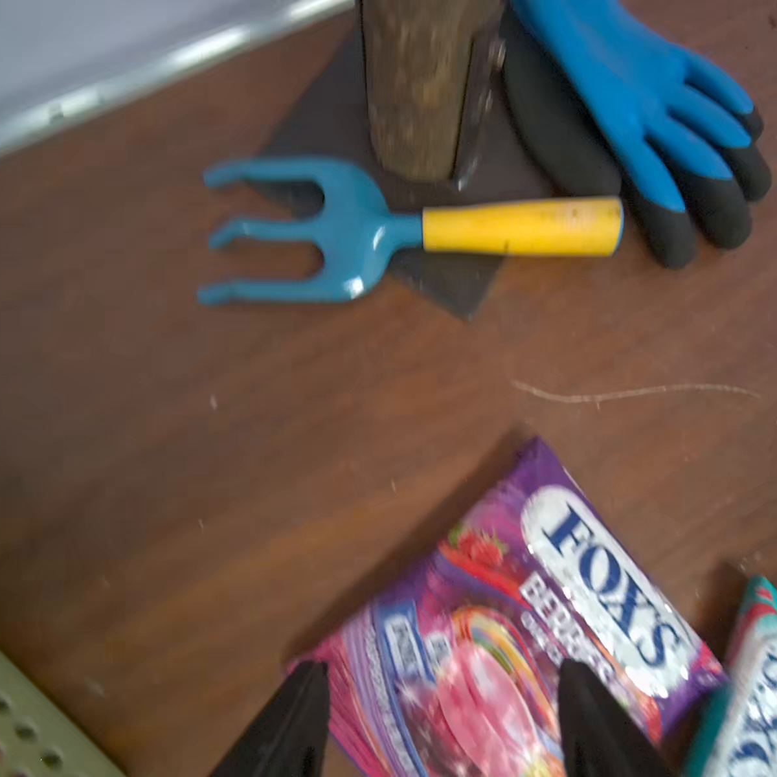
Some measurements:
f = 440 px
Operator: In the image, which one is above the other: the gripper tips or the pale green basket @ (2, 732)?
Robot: the gripper tips
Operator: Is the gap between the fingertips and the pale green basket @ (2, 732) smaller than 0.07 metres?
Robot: no
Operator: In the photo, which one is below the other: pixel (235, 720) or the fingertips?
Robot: pixel (235, 720)
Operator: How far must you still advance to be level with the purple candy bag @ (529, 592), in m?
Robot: 0.075 metres
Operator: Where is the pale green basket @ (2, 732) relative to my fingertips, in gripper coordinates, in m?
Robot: 0.155 metres to the left / 0.076 metres down / 0.028 metres forward
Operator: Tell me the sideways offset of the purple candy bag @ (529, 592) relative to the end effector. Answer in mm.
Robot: 41 millimetres to the right
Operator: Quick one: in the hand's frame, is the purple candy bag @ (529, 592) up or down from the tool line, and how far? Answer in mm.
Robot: 64 millimetres down
